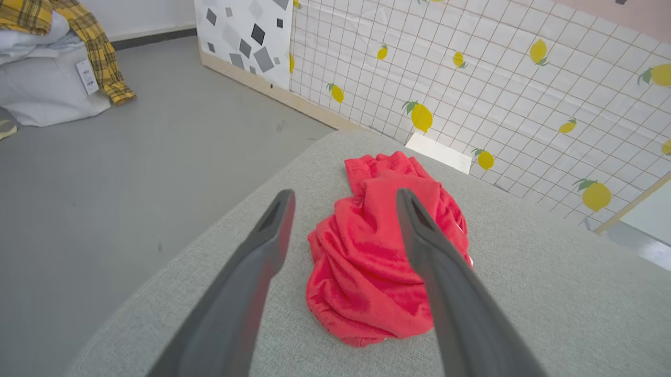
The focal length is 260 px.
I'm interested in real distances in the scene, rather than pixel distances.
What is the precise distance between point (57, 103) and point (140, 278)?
30.07 inches

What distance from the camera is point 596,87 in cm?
62.5

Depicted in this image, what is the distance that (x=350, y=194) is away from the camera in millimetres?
338

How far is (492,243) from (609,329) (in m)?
0.138

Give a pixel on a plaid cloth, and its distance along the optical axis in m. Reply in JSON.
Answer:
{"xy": [78, 31], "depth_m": 0.810}

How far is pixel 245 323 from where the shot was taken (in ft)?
0.202

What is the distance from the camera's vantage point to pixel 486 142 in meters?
0.833

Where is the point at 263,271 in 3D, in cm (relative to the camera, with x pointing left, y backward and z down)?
(2.1, -7.4, 2.7)

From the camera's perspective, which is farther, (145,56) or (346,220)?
(145,56)

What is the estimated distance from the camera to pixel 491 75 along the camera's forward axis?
728 millimetres

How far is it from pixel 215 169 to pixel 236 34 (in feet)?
2.158

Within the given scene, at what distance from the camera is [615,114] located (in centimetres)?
63.2

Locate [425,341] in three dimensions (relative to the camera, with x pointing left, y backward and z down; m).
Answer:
(-0.078, -0.215, 0.141)

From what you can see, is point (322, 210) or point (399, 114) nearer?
point (322, 210)

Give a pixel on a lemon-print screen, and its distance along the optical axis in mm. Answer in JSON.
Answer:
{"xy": [523, 94], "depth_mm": 715}

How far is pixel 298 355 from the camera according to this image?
198mm

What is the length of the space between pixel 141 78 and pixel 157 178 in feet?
2.391

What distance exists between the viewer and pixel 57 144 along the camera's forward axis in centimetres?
80.0

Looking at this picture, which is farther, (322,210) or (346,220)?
(322,210)
